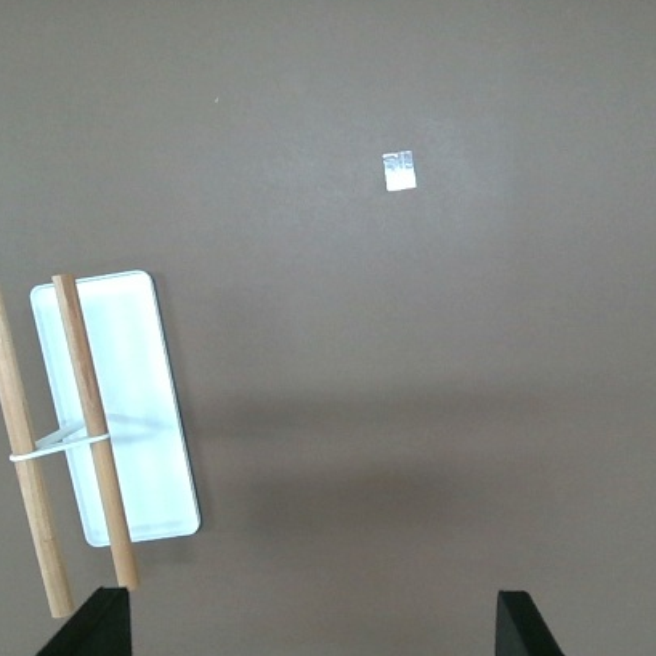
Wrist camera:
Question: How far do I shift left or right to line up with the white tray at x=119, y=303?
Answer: 19.1 cm to the left

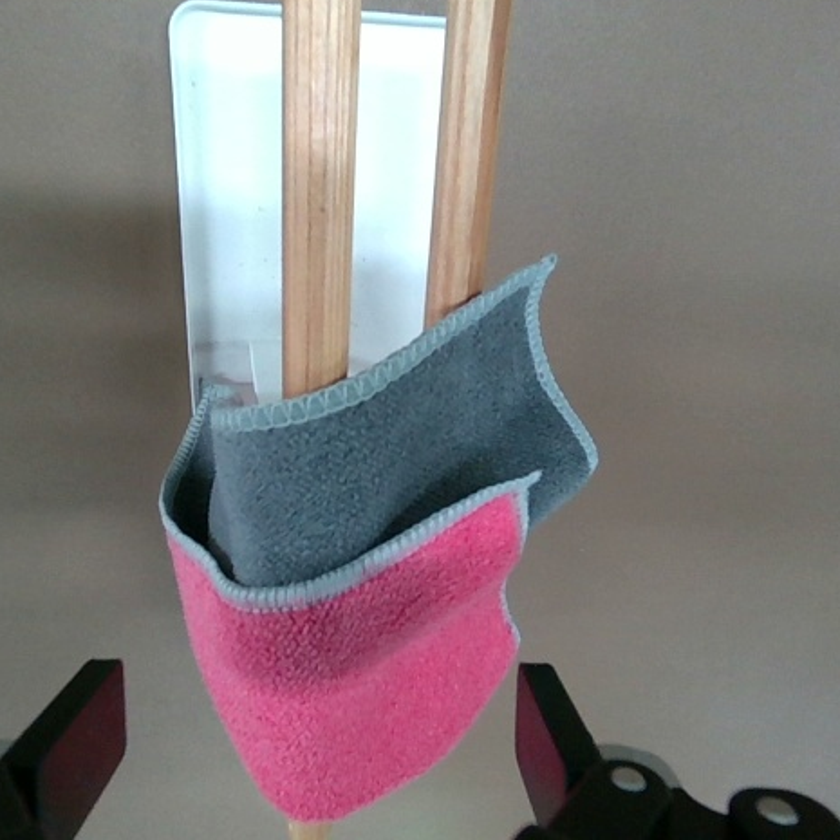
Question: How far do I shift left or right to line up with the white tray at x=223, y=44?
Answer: 3.8 cm to the left

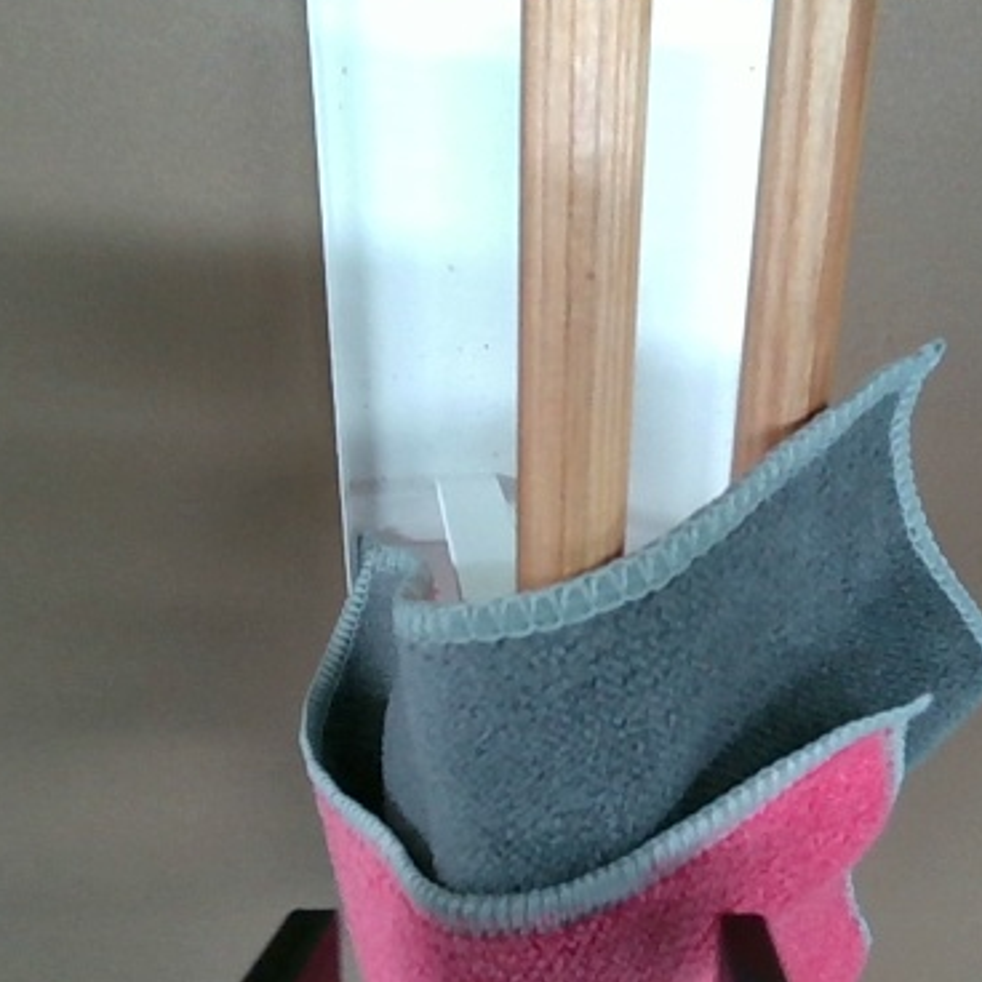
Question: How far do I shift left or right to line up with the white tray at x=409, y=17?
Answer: 2.8 cm to the left

